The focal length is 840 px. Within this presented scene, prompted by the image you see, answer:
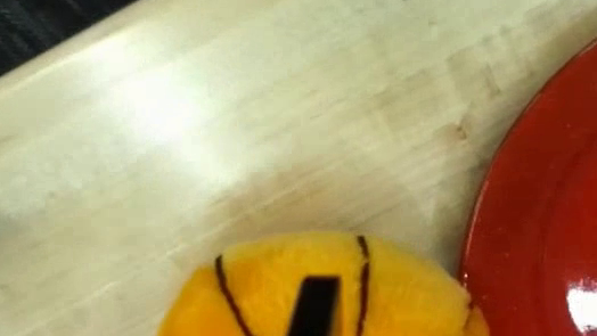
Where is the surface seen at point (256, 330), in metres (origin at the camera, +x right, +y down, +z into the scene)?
(-0.014, 0.056, 0.288)

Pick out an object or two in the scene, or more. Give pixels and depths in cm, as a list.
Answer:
- basketball (420, 319): 29.2 cm

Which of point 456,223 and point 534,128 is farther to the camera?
point 456,223

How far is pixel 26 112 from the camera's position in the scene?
36.2 centimetres

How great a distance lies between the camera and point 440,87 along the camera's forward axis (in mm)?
361

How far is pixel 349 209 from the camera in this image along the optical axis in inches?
14.70

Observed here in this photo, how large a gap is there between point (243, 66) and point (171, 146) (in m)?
0.046

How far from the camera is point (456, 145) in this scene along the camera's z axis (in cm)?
36.7

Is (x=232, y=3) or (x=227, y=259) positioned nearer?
(x=227, y=259)

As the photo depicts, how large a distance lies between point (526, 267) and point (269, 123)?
0.129 m

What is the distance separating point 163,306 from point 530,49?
0.198m

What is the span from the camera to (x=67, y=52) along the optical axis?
0.358m

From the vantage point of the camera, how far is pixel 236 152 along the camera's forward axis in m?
0.367

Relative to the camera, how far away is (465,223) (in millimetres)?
376

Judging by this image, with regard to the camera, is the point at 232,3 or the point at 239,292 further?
the point at 232,3

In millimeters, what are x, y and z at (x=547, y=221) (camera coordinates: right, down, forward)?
(111, 24, 362)

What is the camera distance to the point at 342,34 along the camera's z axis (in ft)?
1.166

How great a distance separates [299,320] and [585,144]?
25.1 cm
